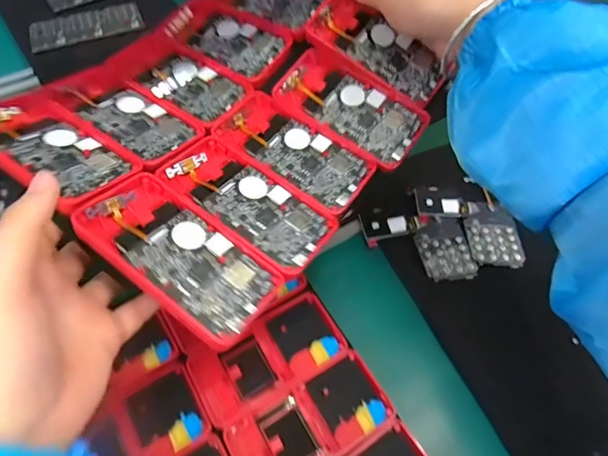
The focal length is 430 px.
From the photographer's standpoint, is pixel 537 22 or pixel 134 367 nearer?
pixel 537 22

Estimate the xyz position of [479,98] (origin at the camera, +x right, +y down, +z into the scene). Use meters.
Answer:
(0.112, -0.083, 0.272)

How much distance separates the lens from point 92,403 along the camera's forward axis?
0.223m

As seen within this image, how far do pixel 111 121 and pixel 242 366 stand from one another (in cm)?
21.9

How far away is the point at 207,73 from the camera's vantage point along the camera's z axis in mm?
376

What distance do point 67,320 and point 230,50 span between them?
10.57 inches

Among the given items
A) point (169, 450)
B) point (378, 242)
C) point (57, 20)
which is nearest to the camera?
point (169, 450)

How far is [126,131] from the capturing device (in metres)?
0.323

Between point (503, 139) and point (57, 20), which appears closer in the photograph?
point (503, 139)

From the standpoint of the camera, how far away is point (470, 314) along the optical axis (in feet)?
1.348

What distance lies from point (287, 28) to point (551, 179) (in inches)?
10.18

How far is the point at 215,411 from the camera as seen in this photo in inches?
13.04

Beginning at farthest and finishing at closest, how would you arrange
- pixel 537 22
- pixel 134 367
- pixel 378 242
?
1. pixel 378 242
2. pixel 134 367
3. pixel 537 22

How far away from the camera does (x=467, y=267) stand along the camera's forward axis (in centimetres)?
43.6

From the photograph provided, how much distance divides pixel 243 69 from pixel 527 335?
14.27 inches

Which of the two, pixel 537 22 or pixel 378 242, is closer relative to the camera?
pixel 537 22

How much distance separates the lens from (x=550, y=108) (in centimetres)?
24.8

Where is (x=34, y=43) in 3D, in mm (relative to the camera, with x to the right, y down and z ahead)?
(-411, -281, 654)

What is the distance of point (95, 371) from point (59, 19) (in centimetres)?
67.2

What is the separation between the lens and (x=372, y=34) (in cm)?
36.8

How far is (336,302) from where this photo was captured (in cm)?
52.8

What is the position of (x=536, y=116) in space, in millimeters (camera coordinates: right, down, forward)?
(139, -67, 254)

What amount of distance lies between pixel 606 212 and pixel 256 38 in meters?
0.309
